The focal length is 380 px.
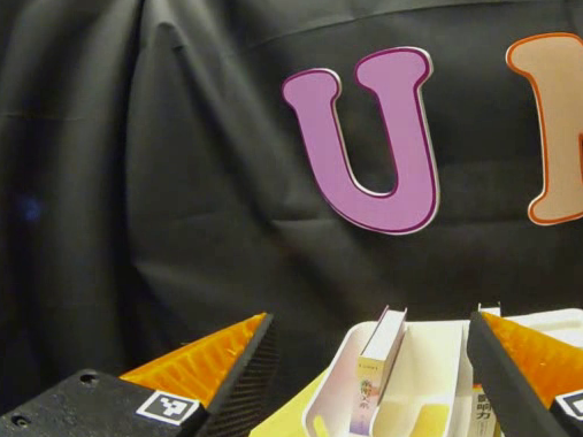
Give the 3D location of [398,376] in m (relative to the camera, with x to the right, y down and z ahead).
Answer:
(0.138, 0.270, 0.488)

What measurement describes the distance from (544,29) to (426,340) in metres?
0.56

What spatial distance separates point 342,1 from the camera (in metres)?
0.55

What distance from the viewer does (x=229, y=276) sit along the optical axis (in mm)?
736

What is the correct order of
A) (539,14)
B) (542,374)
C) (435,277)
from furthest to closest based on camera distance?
(435,277) > (539,14) > (542,374)

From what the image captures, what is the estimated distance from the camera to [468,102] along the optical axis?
488 mm

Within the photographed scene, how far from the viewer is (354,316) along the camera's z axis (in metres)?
0.71

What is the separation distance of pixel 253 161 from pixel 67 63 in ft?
1.51

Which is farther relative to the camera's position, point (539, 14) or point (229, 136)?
point (229, 136)

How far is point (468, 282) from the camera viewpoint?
566 mm

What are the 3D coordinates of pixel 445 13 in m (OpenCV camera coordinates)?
(0.232, -0.365, 0.467)

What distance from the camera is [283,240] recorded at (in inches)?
27.79

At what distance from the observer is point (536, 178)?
0.47m

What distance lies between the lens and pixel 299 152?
2.129ft

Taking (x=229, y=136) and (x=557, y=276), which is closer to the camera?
(x=557, y=276)

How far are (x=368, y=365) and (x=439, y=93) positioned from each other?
0.44 m

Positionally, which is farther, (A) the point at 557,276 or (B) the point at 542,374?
(A) the point at 557,276

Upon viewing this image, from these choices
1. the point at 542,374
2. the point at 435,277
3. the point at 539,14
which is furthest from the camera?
the point at 435,277

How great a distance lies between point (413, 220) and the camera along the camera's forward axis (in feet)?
1.91

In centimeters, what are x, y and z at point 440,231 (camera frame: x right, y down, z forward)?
(23.5, 2.9, 56.3)

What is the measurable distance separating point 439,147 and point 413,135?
0.156ft

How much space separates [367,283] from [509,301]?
25.5cm

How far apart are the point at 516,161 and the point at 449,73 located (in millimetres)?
189
